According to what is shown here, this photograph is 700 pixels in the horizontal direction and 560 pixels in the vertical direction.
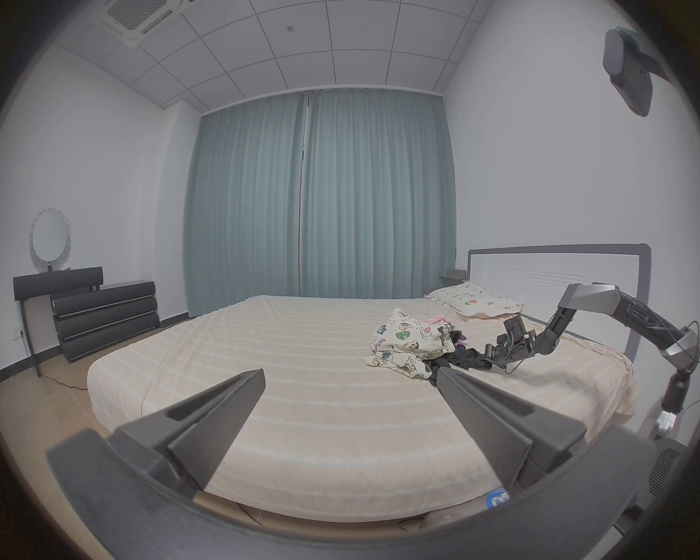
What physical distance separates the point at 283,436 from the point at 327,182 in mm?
2064

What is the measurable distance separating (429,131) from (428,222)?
1.14 metres

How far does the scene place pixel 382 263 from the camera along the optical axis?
6.390 feet

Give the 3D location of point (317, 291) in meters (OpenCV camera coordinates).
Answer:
(-0.338, 0.129, 1.997)

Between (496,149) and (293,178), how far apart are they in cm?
193.7

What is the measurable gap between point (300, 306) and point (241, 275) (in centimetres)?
115.9

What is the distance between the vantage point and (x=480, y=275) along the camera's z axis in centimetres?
140.9

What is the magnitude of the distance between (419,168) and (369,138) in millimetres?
639

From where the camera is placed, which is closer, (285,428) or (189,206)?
(285,428)

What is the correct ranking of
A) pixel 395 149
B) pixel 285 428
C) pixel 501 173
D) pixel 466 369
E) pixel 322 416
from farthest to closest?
pixel 395 149
pixel 501 173
pixel 466 369
pixel 322 416
pixel 285 428

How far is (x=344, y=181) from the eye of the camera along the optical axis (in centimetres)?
185.9

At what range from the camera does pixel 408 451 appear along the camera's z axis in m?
0.27

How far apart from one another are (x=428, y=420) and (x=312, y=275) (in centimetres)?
176.6

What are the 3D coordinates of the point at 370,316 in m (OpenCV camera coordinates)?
(0.135, 0.224, 1.148)

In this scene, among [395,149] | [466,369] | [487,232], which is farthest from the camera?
[395,149]

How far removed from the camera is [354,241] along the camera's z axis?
193.0 cm

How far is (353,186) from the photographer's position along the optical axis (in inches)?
73.36

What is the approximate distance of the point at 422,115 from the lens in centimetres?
173.7

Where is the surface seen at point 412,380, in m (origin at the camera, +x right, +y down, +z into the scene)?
(0.185, 0.293, 0.497)

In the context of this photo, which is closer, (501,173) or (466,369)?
(466,369)

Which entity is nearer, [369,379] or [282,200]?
[369,379]

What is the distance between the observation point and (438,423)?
328 mm

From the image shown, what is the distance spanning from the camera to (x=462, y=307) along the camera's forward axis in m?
1.08
